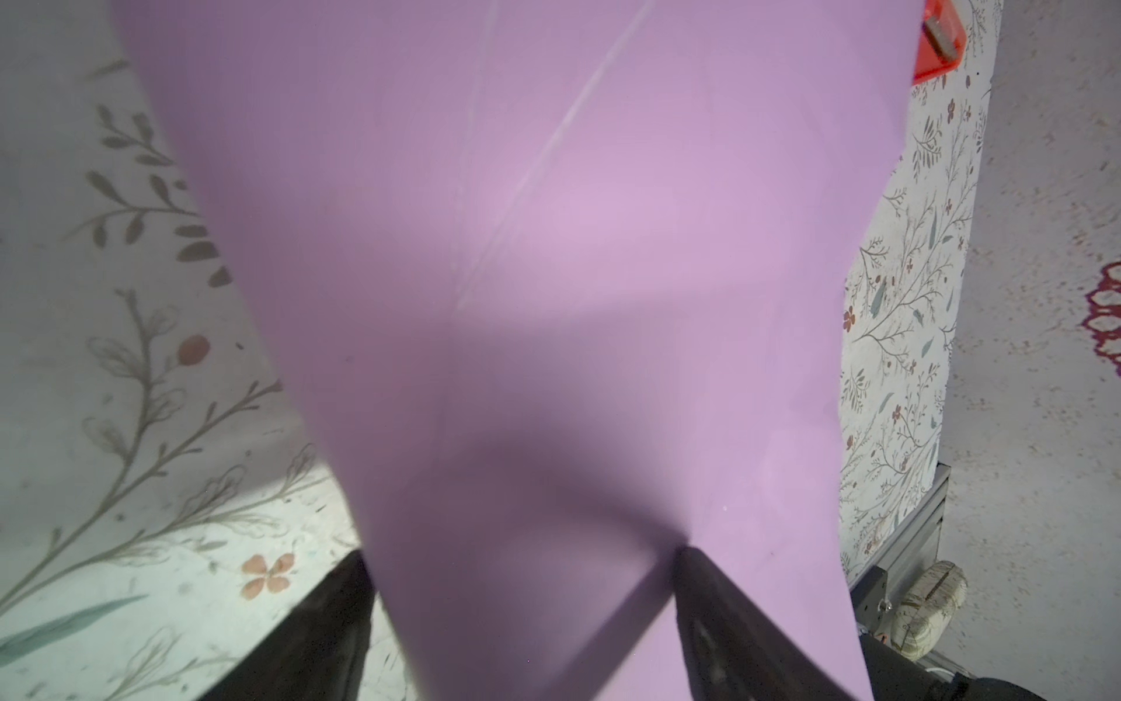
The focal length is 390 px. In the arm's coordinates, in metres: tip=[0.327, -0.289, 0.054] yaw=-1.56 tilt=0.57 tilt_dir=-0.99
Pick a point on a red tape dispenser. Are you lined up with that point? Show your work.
Red tape dispenser: pixel (943, 33)
Going straight down, the gripper lands at: (450, 473)
Offset right in the image ~ 0.117 m
Offset up in the image ~ 0.127 m
Image right, in the arm's axes = (cos(yaw), sin(yaw)) = (cos(-1.56), sin(-1.56)) = (0.011, -1.000)
Image up, in the arm's axes = (-sin(yaw), cos(yaw)) = (1.000, 0.011)
Move = offset right * image right + offset up * image up = 0.117 * (0.011, -1.000) + 0.127 * (1.000, 0.011) = (0.128, -0.116) m
New position = tip + move = (0.327, -0.289) + (0.128, -0.116) = (0.455, -0.405) m
Distance to move = sqrt(0.128**2 + (-0.116)**2) = 0.173 m
Lined up (within 0.02 m)? 0.173 >= 0.02, so no
